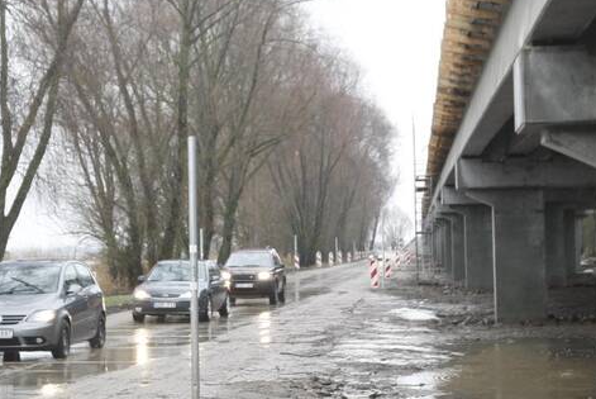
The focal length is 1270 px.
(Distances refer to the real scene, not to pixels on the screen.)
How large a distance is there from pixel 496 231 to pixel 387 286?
71.6 feet

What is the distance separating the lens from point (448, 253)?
6529 cm

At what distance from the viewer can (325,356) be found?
65.6 feet

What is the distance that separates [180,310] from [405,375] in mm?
13708

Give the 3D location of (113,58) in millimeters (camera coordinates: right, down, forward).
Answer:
(-6715, -5108, 45671)

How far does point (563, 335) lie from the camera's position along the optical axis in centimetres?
2376

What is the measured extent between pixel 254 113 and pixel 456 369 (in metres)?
38.9

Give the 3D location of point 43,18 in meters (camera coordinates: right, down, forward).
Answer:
(-6.66, -4.74, 32.80)

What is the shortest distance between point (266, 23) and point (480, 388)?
3732 cm

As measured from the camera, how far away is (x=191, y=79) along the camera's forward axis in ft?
166

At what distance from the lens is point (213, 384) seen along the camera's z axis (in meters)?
15.7

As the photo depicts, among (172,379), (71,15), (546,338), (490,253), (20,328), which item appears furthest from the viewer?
(490,253)

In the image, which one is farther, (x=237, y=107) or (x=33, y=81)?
(x=237, y=107)

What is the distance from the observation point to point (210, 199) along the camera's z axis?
173 ft

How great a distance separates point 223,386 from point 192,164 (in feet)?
17.1

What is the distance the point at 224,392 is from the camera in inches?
586

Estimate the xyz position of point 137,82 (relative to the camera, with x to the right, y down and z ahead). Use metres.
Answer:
(-6.28, -4.55, 49.15)

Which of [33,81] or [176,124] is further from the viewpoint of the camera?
[176,124]

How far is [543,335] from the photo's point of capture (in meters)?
23.8

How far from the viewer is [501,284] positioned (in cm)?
2758

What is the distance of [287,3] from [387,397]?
124 feet

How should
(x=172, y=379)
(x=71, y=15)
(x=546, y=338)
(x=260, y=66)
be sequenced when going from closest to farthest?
(x=172, y=379), (x=546, y=338), (x=71, y=15), (x=260, y=66)

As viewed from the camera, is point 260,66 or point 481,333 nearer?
point 481,333
